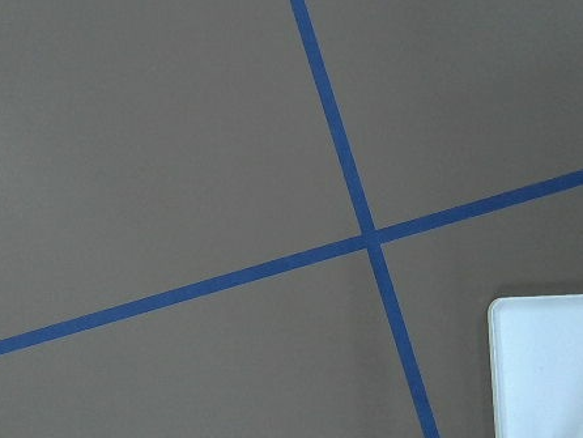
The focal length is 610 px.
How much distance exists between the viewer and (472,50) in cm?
44.0

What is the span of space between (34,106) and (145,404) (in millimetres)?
230

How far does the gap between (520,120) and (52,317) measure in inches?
14.11

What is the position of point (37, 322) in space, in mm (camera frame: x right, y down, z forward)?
(-182, 74, 424)

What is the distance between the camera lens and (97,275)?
42.7 cm

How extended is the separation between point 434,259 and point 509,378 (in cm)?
9.3

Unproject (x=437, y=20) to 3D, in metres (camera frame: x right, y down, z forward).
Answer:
(0.103, -0.141, 0.440)

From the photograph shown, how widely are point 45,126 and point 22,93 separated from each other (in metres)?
0.03

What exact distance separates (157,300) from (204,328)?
3.9cm

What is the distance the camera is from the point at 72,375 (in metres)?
0.42

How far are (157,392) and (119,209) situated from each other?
13.2 centimetres

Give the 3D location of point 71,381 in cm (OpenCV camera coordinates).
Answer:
(-15.6, 11.5, 42.2)

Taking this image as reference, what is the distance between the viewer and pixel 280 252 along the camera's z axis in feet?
1.41

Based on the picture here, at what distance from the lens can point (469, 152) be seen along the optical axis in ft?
1.43

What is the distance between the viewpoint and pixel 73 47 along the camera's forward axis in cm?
43.5

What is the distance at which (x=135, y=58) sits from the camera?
17.14 inches

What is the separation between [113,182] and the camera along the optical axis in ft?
1.41

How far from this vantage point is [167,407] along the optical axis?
16.65 inches
